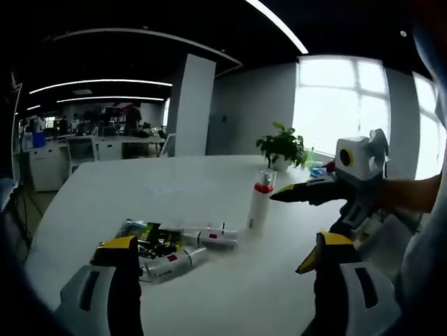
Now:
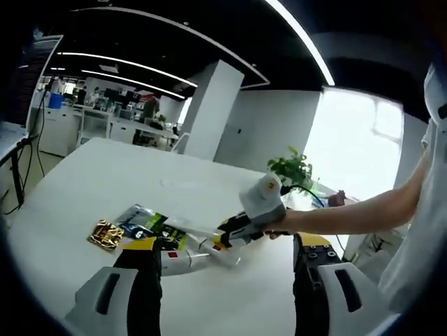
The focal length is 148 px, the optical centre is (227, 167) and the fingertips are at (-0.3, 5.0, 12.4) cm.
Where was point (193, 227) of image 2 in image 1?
[187, 225]
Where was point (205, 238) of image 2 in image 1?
[200, 231]
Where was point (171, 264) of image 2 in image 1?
[173, 268]
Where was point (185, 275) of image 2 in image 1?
[188, 274]
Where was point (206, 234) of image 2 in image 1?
[201, 229]
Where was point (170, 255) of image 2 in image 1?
[170, 259]
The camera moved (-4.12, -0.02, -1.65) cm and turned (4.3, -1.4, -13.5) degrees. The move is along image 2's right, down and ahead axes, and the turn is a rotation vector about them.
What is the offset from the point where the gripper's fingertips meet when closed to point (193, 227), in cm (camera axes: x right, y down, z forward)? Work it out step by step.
Match in image 1: (187, 225)
Lens distortion: too large to triangulate
Depth: about 34.0 cm
Right of the camera: about -8.2 cm
Down from the camera: about 14.6 cm
Offset = (right, down, depth) - fingertips = (-8.2, 14.6, 34.0) - (-0.3, 5.0, 12.4) = (-7.9, 9.6, 21.6) cm
Between the fingers? no
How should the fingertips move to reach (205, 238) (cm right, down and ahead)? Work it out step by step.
Match in image 1: (200, 231)
Lens distortion: too large to triangulate
Depth: about 31.2 cm
Right of the camera: about -4.9 cm
Down from the camera: about 16.2 cm
Offset = (right, down, depth) - fingertips = (-4.9, 16.2, 31.2) - (-0.3, 5.0, 12.4) = (-4.6, 11.2, 18.8) cm
Between the fingers? no
